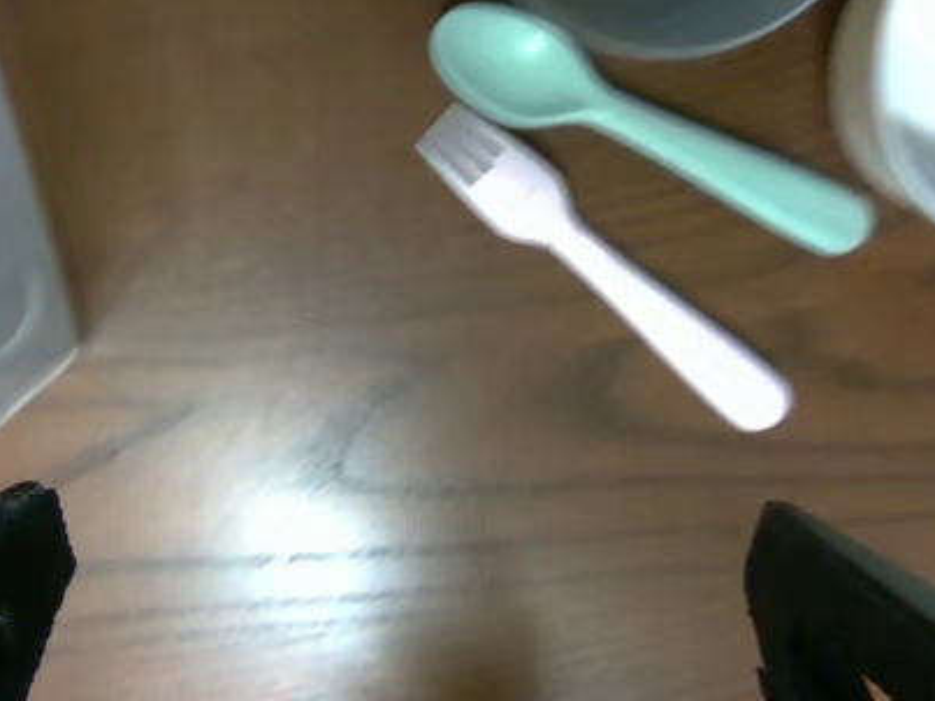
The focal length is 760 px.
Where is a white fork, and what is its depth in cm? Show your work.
Location: (493, 170)
Edge pixels: (437, 121), (772, 425)
Span in pixels = √((772 - 437)² + (425 - 121)²) = 452 px
Actual span ≈ 15.9 cm
Depth = focal length · actual span / span in pixels = 760 · 15.9 / 452 = 26.7 cm
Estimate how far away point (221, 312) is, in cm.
26.5
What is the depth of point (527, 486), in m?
0.275
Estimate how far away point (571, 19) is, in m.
0.238
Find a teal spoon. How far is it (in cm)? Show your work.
Location: (513, 66)
Edge pixels: (435, 29), (862, 242)
Span in pixels = √((862 - 435)² + (242 - 29)²) = 477 px
Actual span ≈ 16.0 cm
Depth = focal length · actual span / span in pixels = 760 · 16.0 / 477 = 25.5 cm
